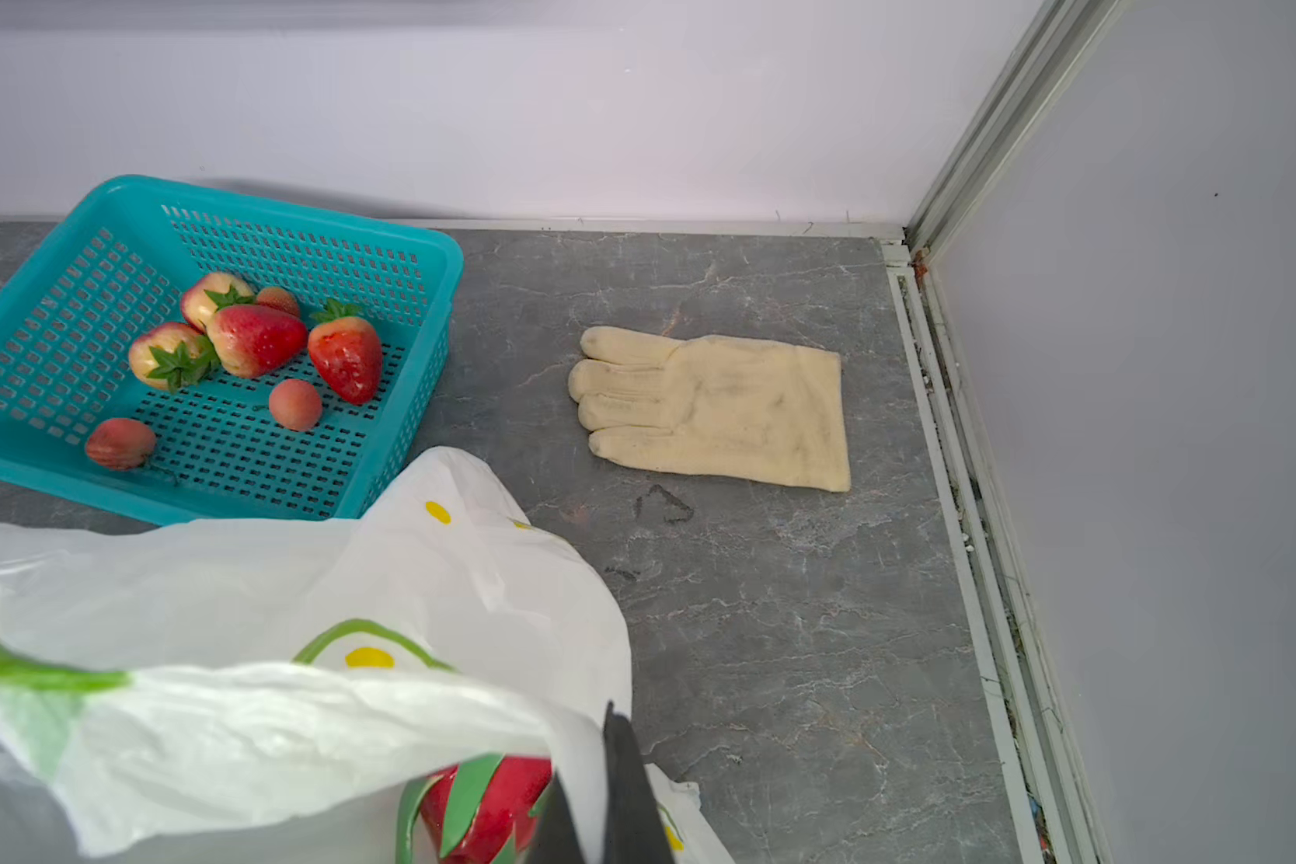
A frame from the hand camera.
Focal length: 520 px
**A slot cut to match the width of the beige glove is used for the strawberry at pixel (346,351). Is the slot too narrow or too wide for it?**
Too wide

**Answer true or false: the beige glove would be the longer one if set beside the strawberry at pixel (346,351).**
True

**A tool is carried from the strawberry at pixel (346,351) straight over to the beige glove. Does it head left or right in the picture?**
Right

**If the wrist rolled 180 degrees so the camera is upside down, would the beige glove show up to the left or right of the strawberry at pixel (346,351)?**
Left

